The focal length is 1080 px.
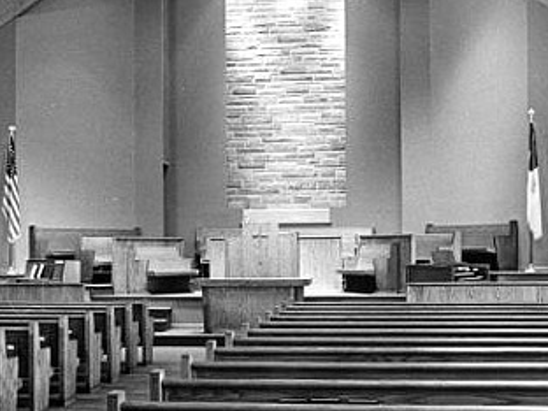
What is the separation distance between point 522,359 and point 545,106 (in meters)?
10.1

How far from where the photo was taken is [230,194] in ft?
47.8

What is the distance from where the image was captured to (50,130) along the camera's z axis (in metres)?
14.1

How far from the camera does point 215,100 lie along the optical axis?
1450cm

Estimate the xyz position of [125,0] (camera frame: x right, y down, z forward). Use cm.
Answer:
(-195, -269, 1425)

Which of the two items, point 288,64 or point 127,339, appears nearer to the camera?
point 127,339

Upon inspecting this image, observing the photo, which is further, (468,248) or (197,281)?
(468,248)

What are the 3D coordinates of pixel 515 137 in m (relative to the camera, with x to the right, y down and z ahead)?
(3.02, -0.84, 13.61)

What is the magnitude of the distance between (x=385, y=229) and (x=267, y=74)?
2.67m

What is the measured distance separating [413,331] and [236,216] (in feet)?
31.3

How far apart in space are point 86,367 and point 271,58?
870 centimetres

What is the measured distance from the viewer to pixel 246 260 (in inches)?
337

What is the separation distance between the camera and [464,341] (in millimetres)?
4347

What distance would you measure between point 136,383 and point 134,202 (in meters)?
7.07

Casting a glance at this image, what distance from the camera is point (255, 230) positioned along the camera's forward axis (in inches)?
349

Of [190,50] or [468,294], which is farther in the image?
[190,50]

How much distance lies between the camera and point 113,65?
46.5 feet

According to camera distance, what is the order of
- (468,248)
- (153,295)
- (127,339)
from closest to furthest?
(127,339) → (153,295) → (468,248)

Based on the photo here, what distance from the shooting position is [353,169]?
1426cm

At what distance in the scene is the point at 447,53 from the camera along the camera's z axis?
45.7ft

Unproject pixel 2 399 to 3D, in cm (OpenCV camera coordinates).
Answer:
(-134, 96, 525)

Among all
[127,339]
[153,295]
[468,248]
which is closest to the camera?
[127,339]

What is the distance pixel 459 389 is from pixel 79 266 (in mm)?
10120
